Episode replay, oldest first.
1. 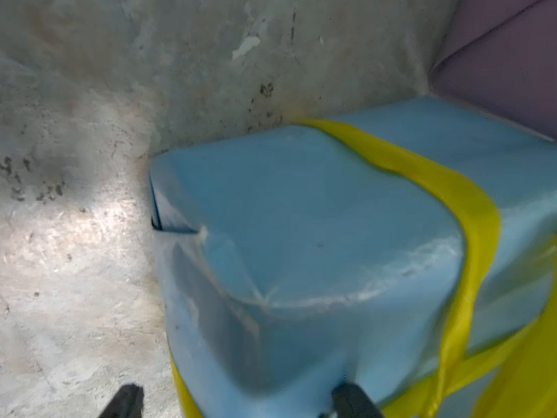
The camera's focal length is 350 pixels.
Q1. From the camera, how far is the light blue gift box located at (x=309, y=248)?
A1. ~8.3 centimeters.

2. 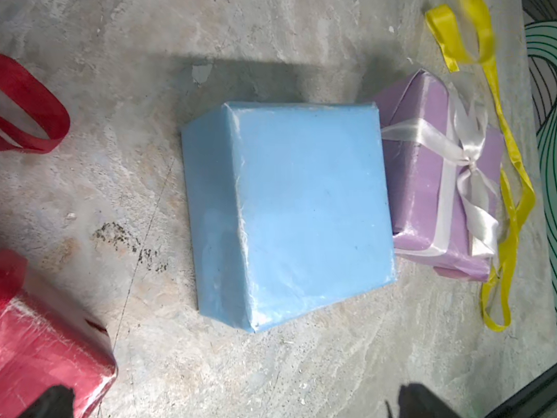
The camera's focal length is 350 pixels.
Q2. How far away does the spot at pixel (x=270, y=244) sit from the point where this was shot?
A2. ~21.5 centimeters.

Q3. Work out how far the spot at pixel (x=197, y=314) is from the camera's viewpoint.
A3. ~27.0 centimeters.

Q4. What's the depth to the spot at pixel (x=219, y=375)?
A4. ~27.8 centimeters.

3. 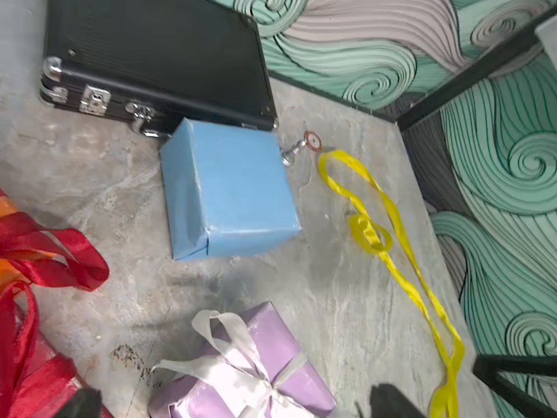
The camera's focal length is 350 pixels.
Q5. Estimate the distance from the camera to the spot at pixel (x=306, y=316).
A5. ~48.2 centimeters.

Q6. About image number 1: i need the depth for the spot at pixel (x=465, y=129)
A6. ~14.0 centimeters.

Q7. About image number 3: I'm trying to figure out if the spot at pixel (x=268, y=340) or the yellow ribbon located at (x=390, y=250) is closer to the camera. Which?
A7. The spot at pixel (x=268, y=340).

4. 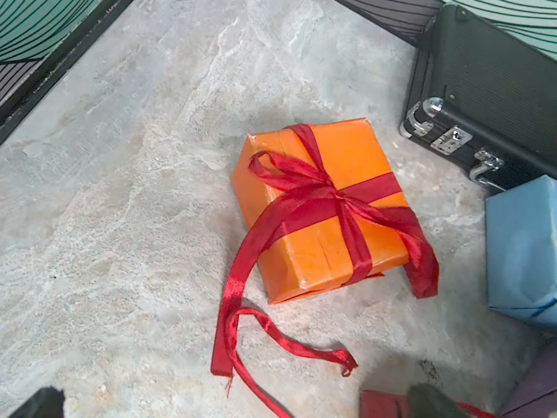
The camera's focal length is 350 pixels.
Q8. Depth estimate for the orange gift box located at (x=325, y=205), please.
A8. ~30.4 centimeters.

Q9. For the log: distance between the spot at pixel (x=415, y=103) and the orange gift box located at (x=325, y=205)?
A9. ~24.2 centimeters.

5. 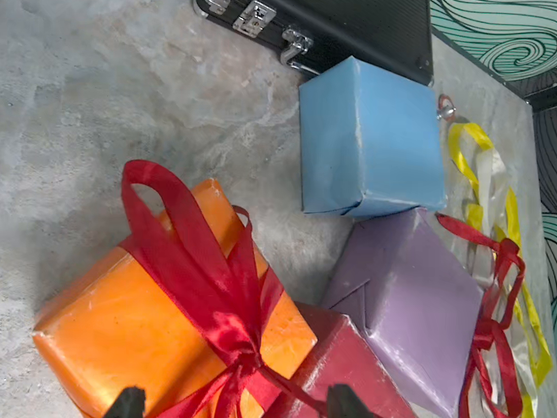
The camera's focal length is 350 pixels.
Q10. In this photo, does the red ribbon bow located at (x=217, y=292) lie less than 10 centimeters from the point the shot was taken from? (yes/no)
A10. No.

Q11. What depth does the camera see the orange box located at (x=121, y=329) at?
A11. ~18.3 centimeters.

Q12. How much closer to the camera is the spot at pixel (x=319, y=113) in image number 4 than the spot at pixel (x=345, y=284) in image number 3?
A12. 10.3 centimeters.

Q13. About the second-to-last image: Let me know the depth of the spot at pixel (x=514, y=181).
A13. ~47.0 centimeters.

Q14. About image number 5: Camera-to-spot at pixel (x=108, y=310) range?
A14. ~18.0 centimeters.

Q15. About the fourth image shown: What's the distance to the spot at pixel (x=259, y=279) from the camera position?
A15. ~34.5 centimeters.

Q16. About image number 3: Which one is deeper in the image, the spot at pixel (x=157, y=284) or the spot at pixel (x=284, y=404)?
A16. The spot at pixel (x=157, y=284).

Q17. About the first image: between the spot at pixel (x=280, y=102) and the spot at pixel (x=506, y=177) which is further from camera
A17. The spot at pixel (x=280, y=102).

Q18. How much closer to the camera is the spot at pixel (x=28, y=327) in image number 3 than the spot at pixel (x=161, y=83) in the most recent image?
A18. 8.4 centimeters.

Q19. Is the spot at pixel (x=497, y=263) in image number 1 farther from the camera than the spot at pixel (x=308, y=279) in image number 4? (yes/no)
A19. No.

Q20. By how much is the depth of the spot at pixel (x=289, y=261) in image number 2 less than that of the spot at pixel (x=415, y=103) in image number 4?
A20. 24.2 centimeters.

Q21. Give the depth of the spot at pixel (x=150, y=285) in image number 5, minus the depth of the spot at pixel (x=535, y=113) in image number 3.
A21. -54.5 centimeters.

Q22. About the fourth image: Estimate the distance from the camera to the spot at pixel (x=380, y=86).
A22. ~50.3 centimeters.

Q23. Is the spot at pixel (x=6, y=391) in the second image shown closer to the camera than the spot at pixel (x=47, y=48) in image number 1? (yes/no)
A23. No.

